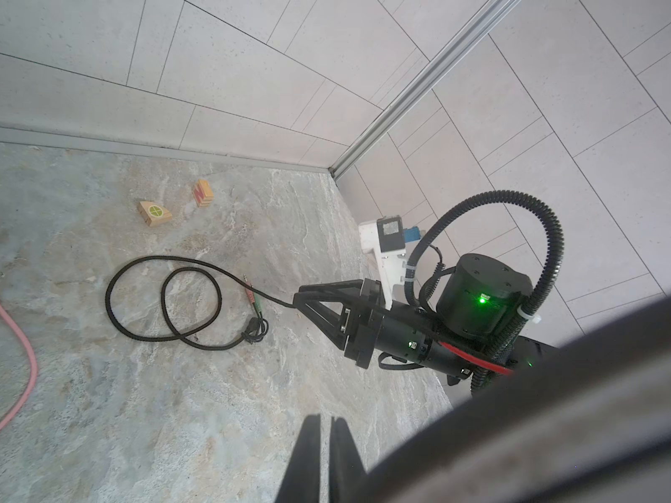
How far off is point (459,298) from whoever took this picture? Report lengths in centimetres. 26.3 cm
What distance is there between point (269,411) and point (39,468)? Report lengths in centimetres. 22.4 cm
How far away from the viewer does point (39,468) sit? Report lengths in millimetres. 208 mm
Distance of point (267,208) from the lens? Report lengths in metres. 0.555 m
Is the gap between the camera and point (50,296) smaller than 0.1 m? No
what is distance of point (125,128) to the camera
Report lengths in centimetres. 41.1 cm
